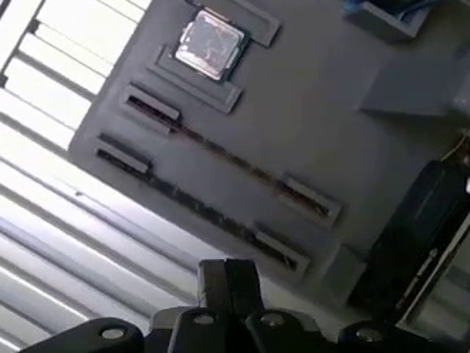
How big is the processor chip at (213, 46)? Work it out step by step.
Physical span ~ 3.5 cm
Opposite edges: (183, 30), (236, 59)
Span in pixels = sqrt((236 - 183)**2 + (59 - 30)**2) = 60 px
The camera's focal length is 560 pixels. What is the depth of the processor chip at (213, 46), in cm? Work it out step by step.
Depth = focal length * physical span / span in pixels = 560 * 3.5 / 60 = 32.7 cm
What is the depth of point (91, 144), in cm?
33.3
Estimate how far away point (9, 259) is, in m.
0.356
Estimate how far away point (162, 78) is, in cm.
34.2
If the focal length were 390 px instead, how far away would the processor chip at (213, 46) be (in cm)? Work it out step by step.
Depth = focal length * physical span / span in pixels = 390 * 3.5 / 60 = 22.8 cm
